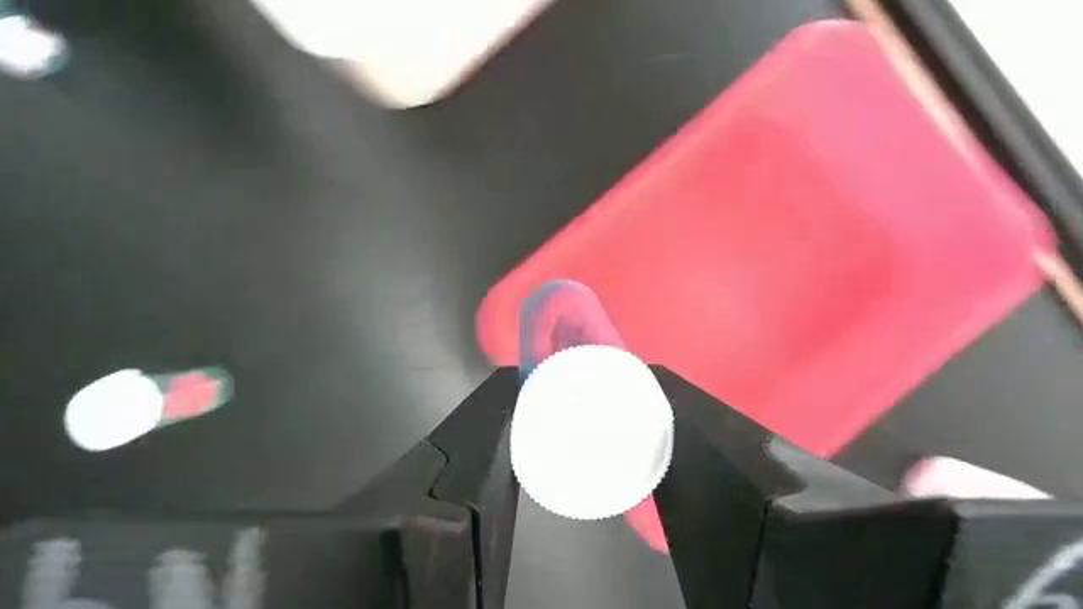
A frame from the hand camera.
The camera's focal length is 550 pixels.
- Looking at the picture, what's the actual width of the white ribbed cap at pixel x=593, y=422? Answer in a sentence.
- I'd estimate 1.0 inches.
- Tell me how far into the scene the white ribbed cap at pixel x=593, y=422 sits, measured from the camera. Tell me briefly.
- Looks like 3.2 inches.
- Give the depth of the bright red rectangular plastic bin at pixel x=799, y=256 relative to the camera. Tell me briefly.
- Around 10.3 inches.
